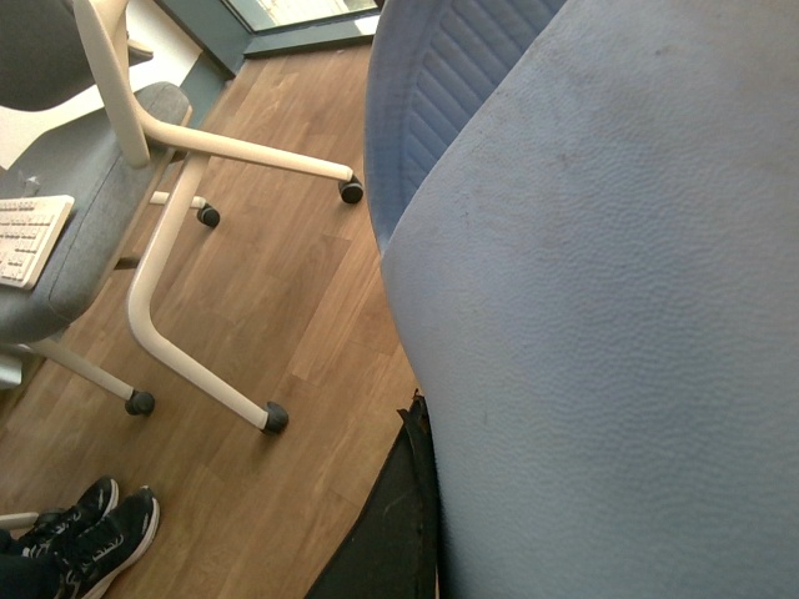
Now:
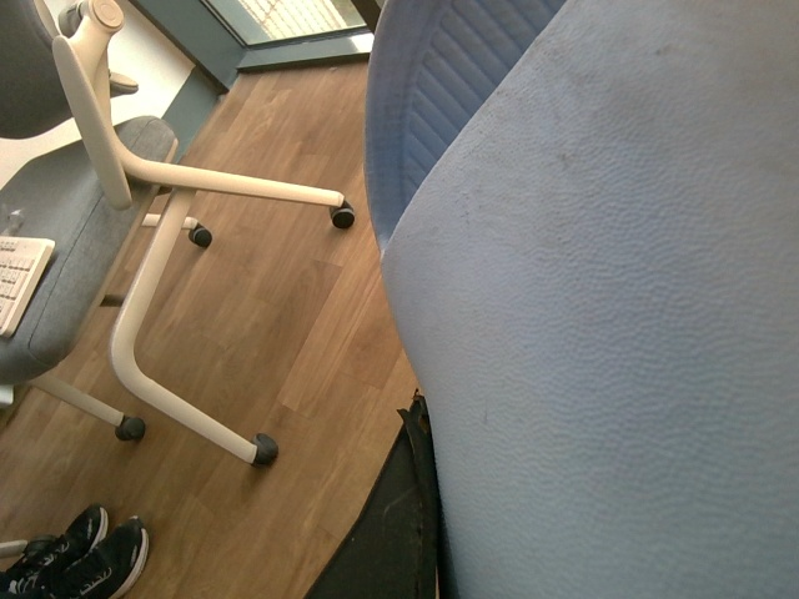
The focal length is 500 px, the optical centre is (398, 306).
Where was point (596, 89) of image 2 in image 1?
moved
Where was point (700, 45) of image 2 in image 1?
moved
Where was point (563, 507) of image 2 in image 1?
moved
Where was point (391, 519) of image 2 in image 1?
on the gripper
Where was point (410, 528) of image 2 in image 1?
on the gripper
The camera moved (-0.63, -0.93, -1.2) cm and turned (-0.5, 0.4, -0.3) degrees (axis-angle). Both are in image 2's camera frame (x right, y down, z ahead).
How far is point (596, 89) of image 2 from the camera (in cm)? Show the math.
Same point in image 1: it moved, so can't triangulate
Depth ~ 6.4 cm
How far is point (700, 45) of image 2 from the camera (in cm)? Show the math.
Same point in image 1: it moved, so can't triangulate
Depth ~ 6.1 cm
